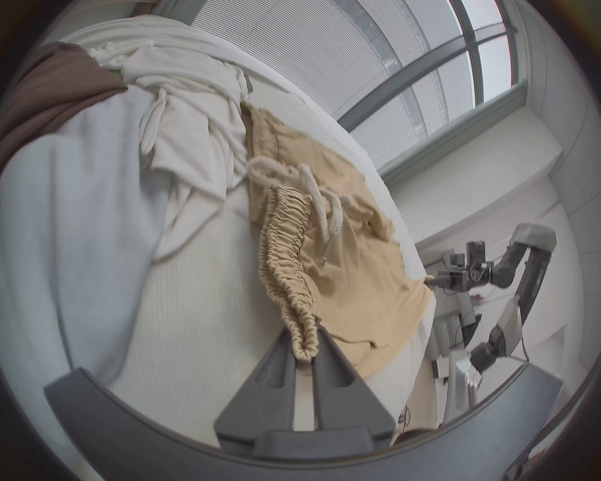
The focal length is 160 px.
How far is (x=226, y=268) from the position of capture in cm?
10.7

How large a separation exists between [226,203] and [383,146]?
5.891 ft

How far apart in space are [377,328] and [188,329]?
22.0 cm

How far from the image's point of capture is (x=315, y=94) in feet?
3.11

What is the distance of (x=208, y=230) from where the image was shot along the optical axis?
10.9cm

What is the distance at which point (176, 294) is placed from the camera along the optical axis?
77 mm

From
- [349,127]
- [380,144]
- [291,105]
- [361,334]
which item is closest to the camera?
[361,334]

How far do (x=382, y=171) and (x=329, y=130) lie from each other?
1.34 m

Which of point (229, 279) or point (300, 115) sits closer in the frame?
point (229, 279)

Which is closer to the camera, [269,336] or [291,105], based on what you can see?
[269,336]

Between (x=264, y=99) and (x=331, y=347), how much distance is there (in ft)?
1.41

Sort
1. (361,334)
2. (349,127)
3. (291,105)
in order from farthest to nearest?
1. (349,127)
2. (291,105)
3. (361,334)

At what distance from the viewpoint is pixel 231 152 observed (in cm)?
12.9

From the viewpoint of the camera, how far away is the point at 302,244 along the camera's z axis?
110 mm

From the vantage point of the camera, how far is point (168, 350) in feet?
0.20

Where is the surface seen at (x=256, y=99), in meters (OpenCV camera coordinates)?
(-0.087, -0.281, 0.254)

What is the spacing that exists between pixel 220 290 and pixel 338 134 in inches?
33.55

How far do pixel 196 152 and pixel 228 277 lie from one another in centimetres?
9.1

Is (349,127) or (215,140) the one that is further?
(349,127)

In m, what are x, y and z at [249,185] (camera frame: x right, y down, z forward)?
(-0.050, -0.055, 0.154)

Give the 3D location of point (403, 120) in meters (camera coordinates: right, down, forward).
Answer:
(0.946, -1.102, 1.114)

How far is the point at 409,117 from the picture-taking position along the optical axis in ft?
3.55

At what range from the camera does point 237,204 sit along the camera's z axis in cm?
13.6
